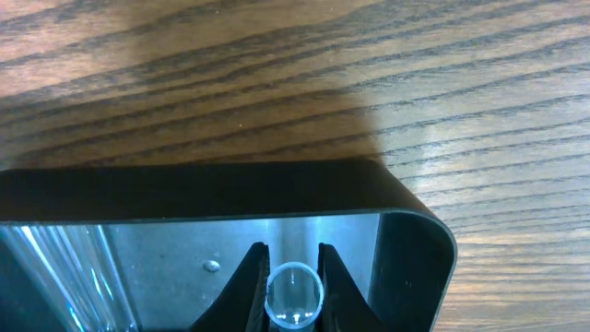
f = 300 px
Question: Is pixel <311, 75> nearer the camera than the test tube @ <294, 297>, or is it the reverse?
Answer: The nearer one is the test tube @ <294, 297>.

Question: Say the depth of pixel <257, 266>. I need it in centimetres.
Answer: Close to 7.2 centimetres.

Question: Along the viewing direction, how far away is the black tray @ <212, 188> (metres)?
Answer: Estimated at 0.096 metres.

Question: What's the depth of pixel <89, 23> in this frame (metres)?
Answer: Estimated at 0.098 metres.

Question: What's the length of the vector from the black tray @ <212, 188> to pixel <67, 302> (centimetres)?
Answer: The distance is about 11.9 centimetres.

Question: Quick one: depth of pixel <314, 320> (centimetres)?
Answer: It's about 6.4 centimetres away.

